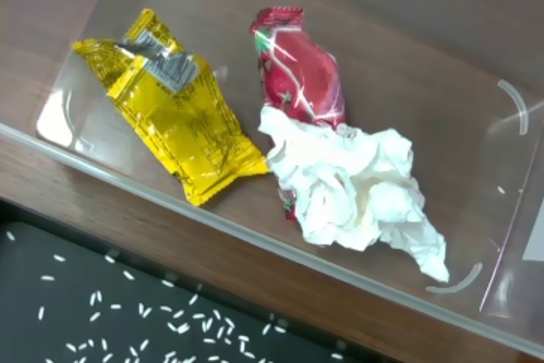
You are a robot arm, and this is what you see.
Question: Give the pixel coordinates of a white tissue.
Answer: column 351, row 189

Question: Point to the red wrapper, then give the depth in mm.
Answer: column 295, row 62, 259 millimeters

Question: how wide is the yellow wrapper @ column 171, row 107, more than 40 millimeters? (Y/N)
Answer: Y

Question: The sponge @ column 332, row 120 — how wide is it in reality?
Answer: Not in frame

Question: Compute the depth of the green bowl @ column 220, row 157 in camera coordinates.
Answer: Not in frame

